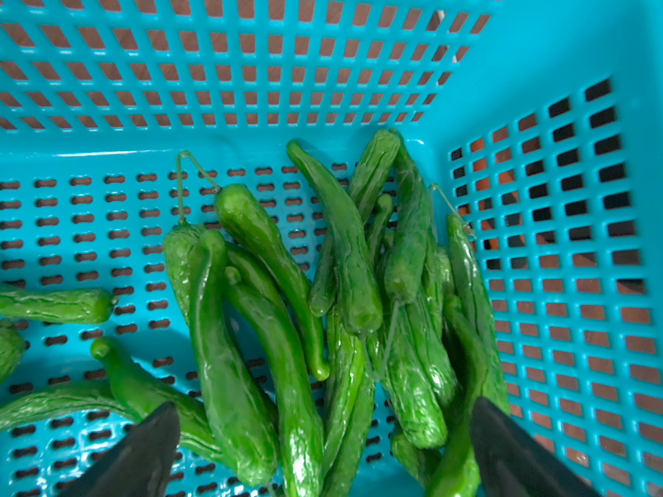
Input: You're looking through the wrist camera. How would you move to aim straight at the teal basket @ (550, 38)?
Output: right by 0.093 m and up by 0.103 m
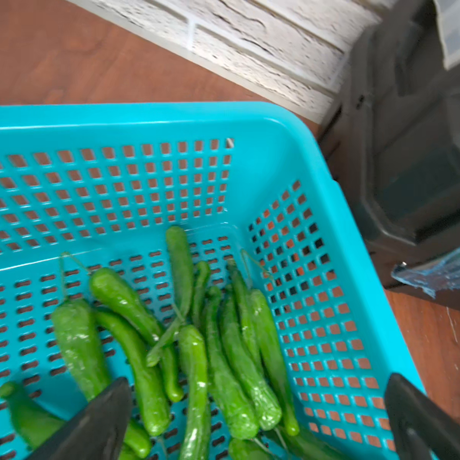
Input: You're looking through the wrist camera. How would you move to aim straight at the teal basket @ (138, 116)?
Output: left by 0.068 m and up by 0.079 m
